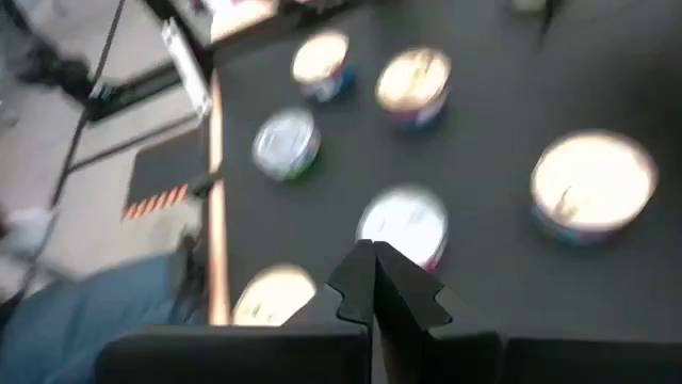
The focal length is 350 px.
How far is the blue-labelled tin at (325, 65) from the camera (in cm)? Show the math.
True span ≈ 8.2 cm
Edges: (292, 70), (347, 63)
Span in the image = sqrt((347 - 292)^2 + (70 - 63)^2) = 55 px
Distance from the camera = focal length * true span / span in the image = 350 * 8.2 / 55 = 52.2 cm
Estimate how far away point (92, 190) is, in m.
2.043
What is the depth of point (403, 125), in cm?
44.1
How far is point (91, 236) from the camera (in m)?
1.840
